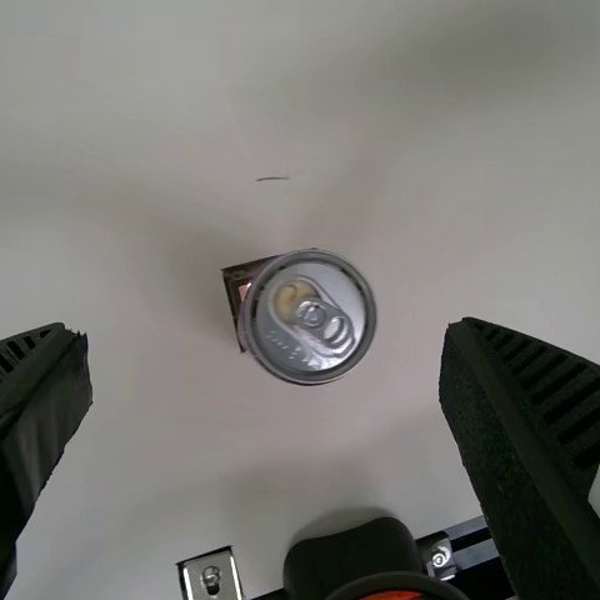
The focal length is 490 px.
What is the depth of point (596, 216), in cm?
38.9
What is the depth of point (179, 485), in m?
0.329
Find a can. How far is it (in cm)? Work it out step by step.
Pixel: (306, 313)
Opposite edges: (278, 377), (339, 257)
Span in the image = sqrt((339 - 278)**2 + (377 - 257)**2) = 135 px
True span ~ 5.5 cm
Distance = focal length * true span / span in the image = 490 * 5.5 / 135 = 20.0 cm
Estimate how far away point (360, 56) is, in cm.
37.3
